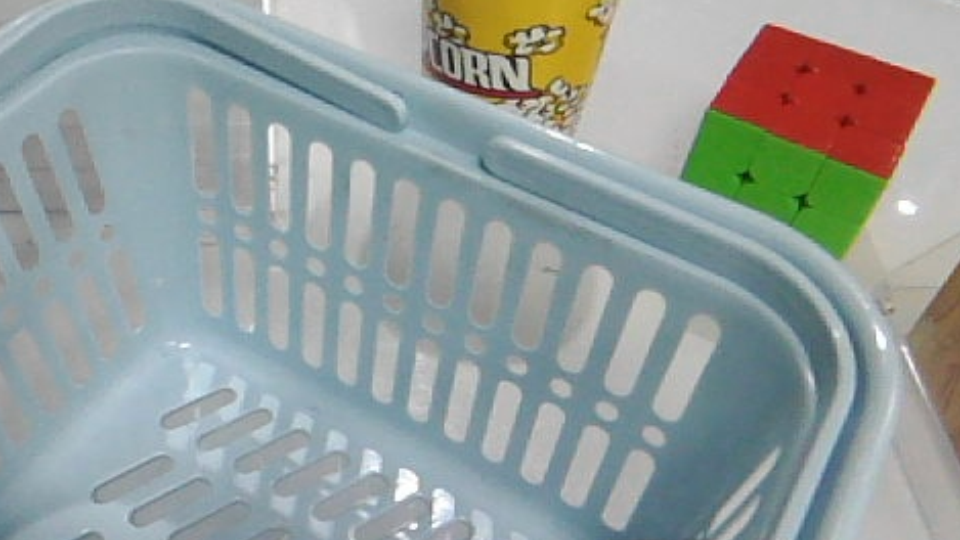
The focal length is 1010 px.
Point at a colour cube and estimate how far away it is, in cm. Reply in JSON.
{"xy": [807, 127], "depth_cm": 47.9}
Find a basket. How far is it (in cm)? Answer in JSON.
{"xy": [179, 283], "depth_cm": 47.4}
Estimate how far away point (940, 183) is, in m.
0.592
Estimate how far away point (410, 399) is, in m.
0.445
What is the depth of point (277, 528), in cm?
44.1
